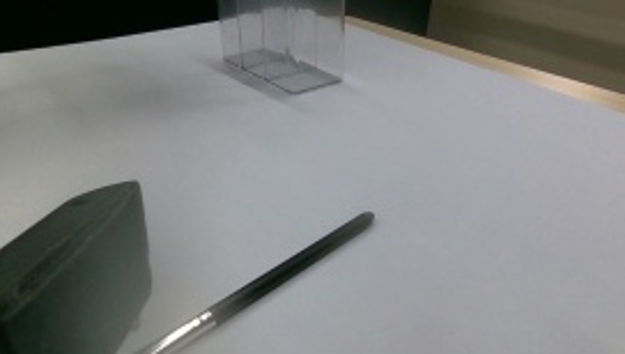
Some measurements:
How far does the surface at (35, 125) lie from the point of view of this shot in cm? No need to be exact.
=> 39 cm
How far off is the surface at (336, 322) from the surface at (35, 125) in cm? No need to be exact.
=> 30 cm
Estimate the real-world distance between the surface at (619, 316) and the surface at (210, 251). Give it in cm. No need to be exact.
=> 19 cm
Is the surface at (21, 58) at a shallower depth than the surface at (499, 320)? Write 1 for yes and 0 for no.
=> 0
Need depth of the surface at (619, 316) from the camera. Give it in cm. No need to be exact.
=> 21 cm
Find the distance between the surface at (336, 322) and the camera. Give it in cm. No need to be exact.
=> 21 cm
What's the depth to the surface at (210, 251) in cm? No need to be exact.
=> 25 cm
